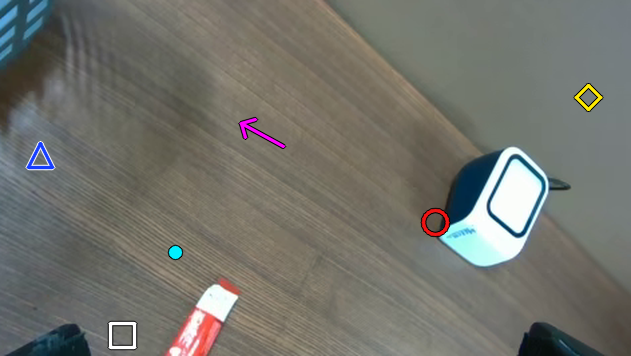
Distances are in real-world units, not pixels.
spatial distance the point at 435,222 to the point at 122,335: 367 millimeters
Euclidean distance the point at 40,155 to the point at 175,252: 124 millimeters
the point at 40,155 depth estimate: 319 millimeters
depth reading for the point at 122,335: 313 millimeters
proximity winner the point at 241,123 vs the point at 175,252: The point at 175,252
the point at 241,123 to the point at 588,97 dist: 399 millimeters
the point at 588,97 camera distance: 507 millimeters
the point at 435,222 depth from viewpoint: 530 millimeters
